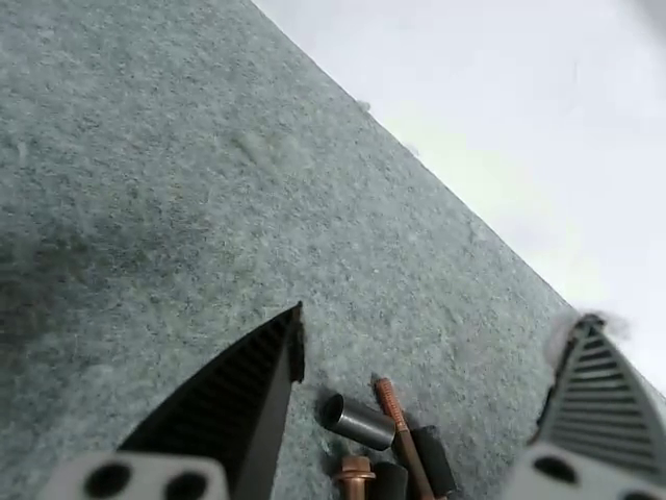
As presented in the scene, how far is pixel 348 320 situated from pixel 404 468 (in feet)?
0.276

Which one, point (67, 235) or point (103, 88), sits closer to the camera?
point (67, 235)

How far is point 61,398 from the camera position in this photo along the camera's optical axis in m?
0.168

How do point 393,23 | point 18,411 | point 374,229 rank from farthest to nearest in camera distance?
point 393,23 > point 374,229 > point 18,411

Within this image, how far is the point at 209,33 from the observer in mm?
347

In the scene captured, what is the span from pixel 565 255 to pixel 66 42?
1.488 ft

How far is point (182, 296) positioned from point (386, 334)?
0.132m

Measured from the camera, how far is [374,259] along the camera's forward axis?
0.328 metres

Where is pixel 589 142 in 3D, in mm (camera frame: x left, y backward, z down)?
(-220, -408, -93)

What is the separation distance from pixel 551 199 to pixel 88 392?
0.414 meters

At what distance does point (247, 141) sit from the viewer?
0.309 m

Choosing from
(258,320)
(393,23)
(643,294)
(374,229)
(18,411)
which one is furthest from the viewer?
(643,294)

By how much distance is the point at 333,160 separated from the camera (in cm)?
36.3

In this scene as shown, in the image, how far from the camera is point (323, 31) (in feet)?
1.353

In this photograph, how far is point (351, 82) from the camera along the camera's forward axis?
16.99 inches

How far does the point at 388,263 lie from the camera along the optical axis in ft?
1.106

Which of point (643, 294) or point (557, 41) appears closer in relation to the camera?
point (557, 41)

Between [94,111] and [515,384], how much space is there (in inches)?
13.09

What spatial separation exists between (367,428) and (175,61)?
0.253 meters

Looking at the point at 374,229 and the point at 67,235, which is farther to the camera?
the point at 374,229

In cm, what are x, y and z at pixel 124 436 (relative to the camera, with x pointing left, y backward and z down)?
(7.8, -17.4, 6.9)

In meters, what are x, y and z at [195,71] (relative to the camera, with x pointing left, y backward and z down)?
(0.093, -0.314, -0.119)

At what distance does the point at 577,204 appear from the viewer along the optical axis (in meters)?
0.442
